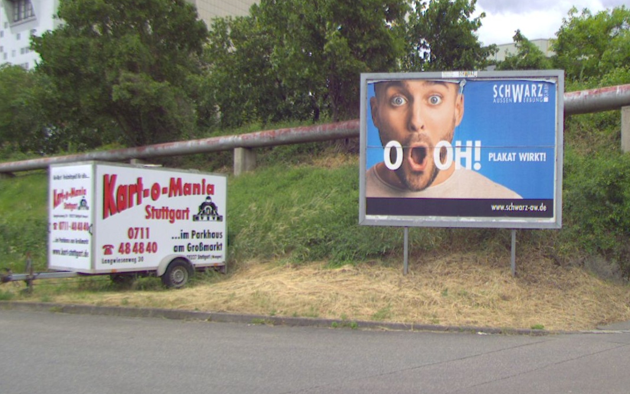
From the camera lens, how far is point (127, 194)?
37.0ft

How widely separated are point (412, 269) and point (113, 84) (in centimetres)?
1847

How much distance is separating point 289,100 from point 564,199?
26.0 metres

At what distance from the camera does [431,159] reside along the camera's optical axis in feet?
36.1

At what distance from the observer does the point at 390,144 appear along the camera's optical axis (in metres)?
11.2

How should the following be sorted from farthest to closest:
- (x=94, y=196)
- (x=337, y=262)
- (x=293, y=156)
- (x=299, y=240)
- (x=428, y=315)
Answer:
(x=293, y=156), (x=299, y=240), (x=337, y=262), (x=94, y=196), (x=428, y=315)

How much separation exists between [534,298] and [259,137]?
14.0 metres

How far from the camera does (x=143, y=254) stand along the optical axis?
11505 millimetres

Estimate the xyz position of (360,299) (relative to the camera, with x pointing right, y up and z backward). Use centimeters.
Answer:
(74, -158, -935)

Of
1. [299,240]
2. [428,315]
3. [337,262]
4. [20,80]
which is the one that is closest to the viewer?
[428,315]

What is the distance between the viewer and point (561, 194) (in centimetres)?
1218

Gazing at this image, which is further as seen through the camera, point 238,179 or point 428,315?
point 238,179

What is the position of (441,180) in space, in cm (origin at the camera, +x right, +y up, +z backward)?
(241, 31, -1094)

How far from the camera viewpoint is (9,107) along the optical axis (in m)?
58.0

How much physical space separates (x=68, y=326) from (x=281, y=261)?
5132 millimetres

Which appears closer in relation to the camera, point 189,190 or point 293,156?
point 189,190

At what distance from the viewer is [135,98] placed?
25434 millimetres

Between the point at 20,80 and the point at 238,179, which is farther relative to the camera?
the point at 20,80

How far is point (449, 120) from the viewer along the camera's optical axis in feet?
35.8

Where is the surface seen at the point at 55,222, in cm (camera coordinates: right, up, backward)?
(-480, -47, -1167)

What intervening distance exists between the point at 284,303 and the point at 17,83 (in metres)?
49.7

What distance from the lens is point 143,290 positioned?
1132 cm

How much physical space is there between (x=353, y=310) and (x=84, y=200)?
17.6ft
